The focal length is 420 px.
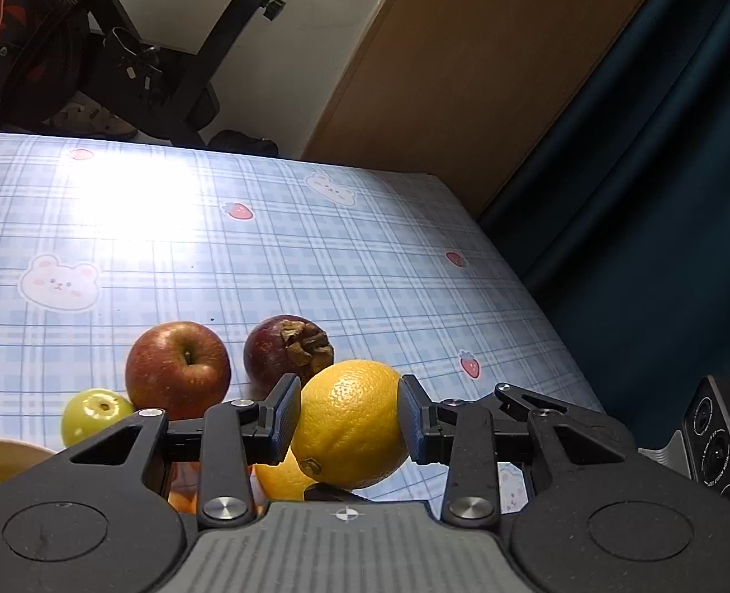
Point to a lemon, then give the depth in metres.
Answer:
(351, 425), 0.136 metres

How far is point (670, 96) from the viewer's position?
387mm

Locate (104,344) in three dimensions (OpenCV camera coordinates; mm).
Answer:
(-163, 31, 226)

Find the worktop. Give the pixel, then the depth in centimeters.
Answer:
(245, 254), 33.3 centimeters

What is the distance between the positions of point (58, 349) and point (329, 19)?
39.34 inches

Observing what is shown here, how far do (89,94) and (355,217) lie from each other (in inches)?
33.03

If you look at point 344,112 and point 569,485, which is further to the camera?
point 344,112

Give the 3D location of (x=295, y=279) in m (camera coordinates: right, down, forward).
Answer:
(-0.057, -0.014, 0.343)

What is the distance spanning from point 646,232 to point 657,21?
1.004ft

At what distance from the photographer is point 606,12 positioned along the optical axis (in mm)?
404

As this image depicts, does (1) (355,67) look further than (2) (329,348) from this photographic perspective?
Yes

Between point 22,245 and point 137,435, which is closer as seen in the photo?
point 137,435

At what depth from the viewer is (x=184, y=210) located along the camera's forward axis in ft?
1.08

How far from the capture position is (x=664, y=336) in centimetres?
40.9

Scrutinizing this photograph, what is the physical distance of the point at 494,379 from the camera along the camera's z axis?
0.38 metres

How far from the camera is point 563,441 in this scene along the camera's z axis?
86mm

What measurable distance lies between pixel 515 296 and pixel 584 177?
0.706ft

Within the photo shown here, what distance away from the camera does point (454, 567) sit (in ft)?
0.16

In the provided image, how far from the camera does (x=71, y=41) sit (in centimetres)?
64.1
